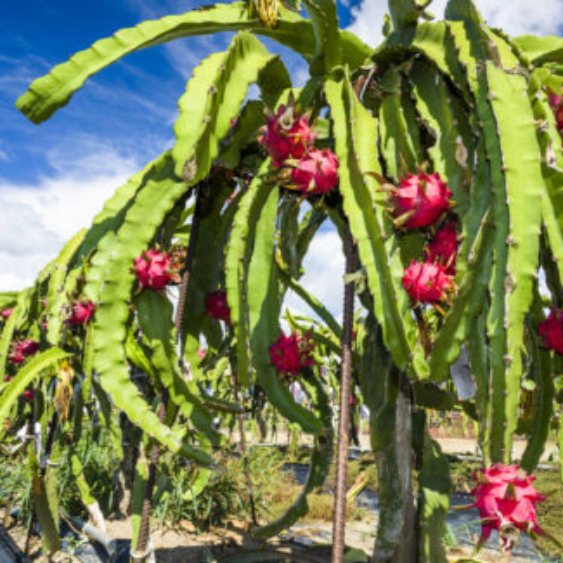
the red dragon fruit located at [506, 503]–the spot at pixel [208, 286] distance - 861mm
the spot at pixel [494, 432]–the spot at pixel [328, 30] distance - 920mm
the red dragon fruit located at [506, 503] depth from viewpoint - 868mm
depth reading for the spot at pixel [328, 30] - 1354mm
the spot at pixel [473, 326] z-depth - 978mm
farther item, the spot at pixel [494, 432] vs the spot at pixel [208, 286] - the spot at pixel [208, 286]
